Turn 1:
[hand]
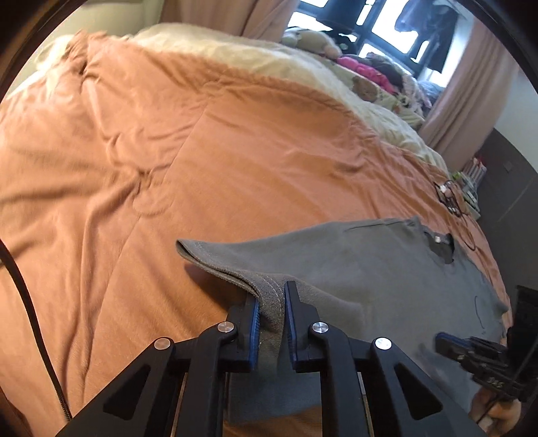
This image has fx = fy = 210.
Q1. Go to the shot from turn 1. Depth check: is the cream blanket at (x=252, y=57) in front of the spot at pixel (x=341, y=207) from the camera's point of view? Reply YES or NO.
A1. NO

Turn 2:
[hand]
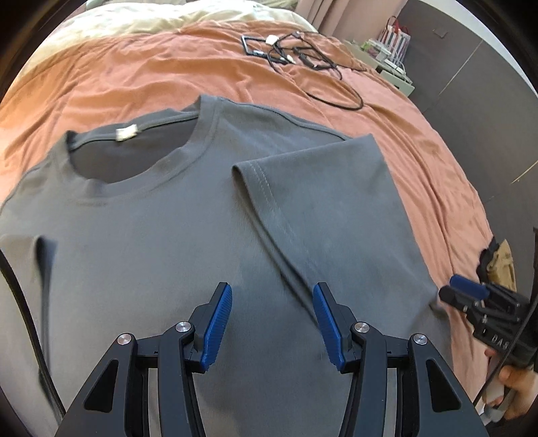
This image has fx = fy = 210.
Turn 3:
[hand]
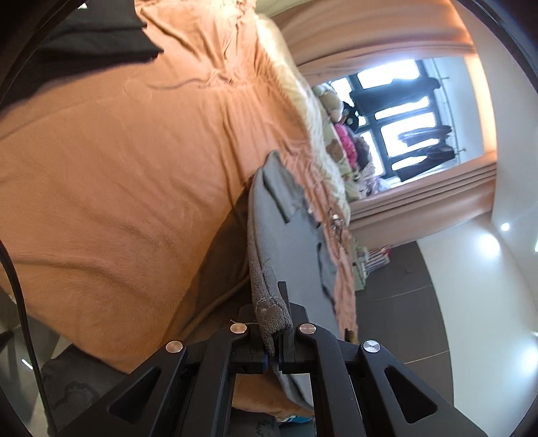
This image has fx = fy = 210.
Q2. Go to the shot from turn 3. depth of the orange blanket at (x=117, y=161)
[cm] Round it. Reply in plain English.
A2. Along the camera's viewing axis, the orange blanket at (x=117, y=161) is 18 centimetres out.

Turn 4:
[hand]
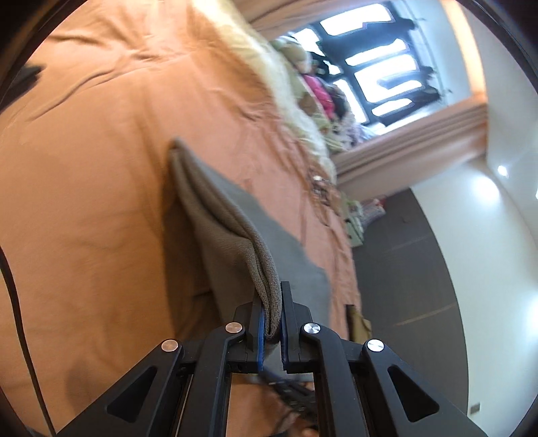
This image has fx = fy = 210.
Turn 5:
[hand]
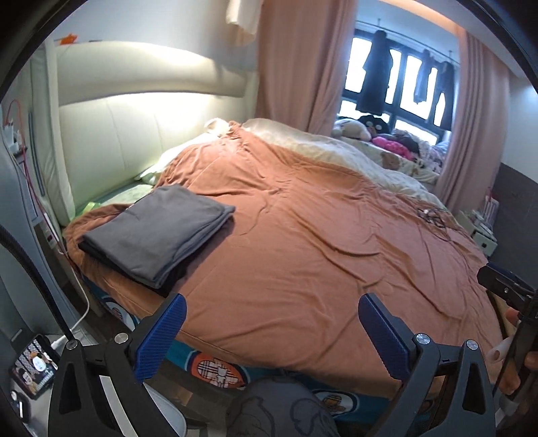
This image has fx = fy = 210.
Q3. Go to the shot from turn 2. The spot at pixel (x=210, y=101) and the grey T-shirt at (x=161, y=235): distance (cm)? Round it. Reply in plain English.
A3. The spot at pixel (x=210, y=101) and the grey T-shirt at (x=161, y=235) sit about 15 centimetres from each other.

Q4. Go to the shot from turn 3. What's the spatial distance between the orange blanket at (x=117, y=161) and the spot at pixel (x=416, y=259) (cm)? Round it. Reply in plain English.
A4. The orange blanket at (x=117, y=161) and the spot at pixel (x=416, y=259) sit about 236 centimetres from each other.

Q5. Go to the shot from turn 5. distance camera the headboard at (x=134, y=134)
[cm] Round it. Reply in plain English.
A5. From the lens, the headboard at (x=134, y=134) is about 62 centimetres away.

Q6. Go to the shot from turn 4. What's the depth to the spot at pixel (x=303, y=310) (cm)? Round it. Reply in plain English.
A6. Seen from the camera, the spot at pixel (x=303, y=310) lies at a depth of 9 centimetres.

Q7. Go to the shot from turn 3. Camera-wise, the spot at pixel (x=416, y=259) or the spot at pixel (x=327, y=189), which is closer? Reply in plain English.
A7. For the spot at pixel (x=416, y=259) versus the spot at pixel (x=327, y=189), closer to the camera is the spot at pixel (x=327, y=189).

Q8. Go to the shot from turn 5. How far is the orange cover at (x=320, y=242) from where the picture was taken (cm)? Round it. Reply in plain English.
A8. The camera is separated from the orange cover at (x=320, y=242) by 55 centimetres.

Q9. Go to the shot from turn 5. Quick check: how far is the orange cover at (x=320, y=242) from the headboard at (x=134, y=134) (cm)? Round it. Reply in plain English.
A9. The orange cover at (x=320, y=242) and the headboard at (x=134, y=134) sit about 78 centimetres from each other.

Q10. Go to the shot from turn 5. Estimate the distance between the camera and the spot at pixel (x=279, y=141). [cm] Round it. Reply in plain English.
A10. The range from the camera to the spot at pixel (x=279, y=141) is 112 centimetres.

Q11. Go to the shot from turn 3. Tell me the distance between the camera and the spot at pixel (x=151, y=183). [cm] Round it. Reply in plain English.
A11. The picture puts the spot at pixel (x=151, y=183) at a depth of 22 centimetres.

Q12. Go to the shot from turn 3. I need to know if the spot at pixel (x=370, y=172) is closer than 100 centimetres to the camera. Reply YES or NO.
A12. NO

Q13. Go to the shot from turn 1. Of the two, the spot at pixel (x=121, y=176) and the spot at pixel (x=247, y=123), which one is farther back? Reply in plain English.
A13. Between the spot at pixel (x=247, y=123) and the spot at pixel (x=121, y=176), the one that lies farther from the camera is the spot at pixel (x=247, y=123).

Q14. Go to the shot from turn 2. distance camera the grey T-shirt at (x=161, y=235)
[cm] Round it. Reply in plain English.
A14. Looking through the camera, the grey T-shirt at (x=161, y=235) is about 13 centimetres away.

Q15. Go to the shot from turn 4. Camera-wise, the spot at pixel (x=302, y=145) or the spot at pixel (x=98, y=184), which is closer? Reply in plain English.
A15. Measured from the camera, the closer of the spot at pixel (x=302, y=145) and the spot at pixel (x=98, y=184) is the spot at pixel (x=98, y=184).

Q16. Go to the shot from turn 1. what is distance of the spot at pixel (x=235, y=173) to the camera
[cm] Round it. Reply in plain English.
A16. The distance from the camera to the spot at pixel (x=235, y=173) is 27 centimetres.

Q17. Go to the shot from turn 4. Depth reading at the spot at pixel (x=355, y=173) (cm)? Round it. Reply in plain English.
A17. The estimated depth of the spot at pixel (x=355, y=173) from the camera is 167 centimetres.

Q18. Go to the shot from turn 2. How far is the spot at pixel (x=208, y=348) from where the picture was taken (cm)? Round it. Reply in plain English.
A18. In camera coordinates, the spot at pixel (x=208, y=348) has a depth of 7 centimetres.

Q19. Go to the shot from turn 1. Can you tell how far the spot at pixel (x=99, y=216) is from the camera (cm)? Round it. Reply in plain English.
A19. Seen from the camera, the spot at pixel (x=99, y=216) lies at a depth of 16 centimetres.

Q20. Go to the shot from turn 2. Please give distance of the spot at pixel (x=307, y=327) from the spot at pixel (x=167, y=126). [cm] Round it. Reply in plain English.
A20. Going straight from the spot at pixel (x=307, y=327) to the spot at pixel (x=167, y=126) covers 21 centimetres.

